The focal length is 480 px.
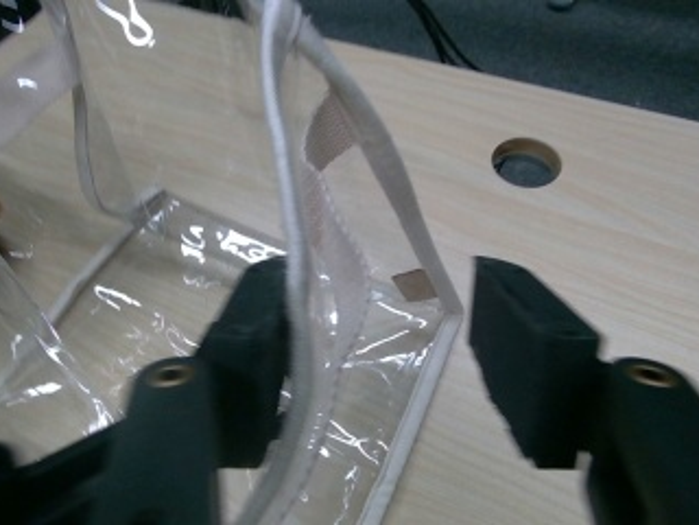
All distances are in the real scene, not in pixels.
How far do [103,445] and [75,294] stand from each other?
1.013ft

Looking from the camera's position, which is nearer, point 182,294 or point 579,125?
point 182,294

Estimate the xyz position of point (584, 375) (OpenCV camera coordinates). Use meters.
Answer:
(0.036, 0.017, 0.072)

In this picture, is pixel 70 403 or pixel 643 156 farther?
pixel 643 156

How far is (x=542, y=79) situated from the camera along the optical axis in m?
1.323

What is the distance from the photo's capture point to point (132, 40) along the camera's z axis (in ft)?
1.588

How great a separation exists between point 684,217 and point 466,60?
1215 millimetres

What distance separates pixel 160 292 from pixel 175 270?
19 millimetres

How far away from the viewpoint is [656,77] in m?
1.286

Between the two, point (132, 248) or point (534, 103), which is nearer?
point (132, 248)

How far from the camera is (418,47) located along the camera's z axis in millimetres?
1448

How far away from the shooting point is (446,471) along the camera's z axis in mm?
250

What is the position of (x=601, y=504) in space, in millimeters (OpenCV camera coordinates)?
(36, 35, 68)

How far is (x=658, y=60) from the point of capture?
1321 mm

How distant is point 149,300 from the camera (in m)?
0.320

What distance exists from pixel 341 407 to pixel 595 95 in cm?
131.1

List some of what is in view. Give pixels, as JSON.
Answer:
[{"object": "rim strap", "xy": [317, 187]}]

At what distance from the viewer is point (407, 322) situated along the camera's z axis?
0.969ft
